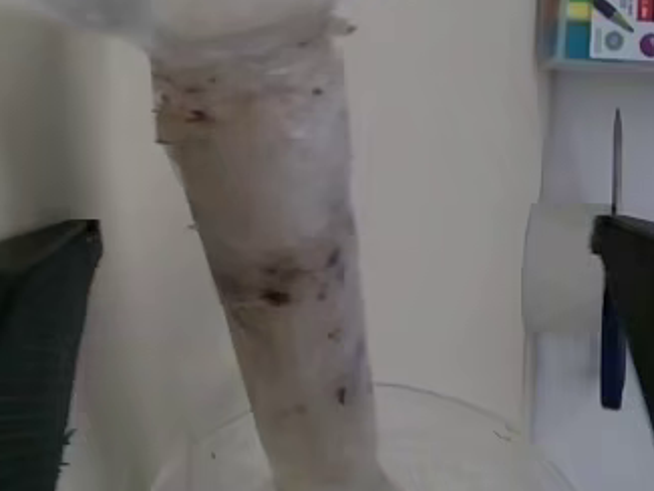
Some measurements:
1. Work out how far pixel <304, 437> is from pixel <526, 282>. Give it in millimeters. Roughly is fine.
Somewhere around 400 mm.
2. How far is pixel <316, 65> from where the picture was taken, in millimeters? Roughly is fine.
It's 76 mm away.
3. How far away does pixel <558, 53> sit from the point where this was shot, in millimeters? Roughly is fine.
I'd estimate 455 mm.
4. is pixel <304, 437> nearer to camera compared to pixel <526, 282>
yes
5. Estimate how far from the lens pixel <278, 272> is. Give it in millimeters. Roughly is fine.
Approximately 86 mm.
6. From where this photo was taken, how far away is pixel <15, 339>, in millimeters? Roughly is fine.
About 73 mm.
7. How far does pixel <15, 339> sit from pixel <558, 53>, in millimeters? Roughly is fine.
I get 432 mm.
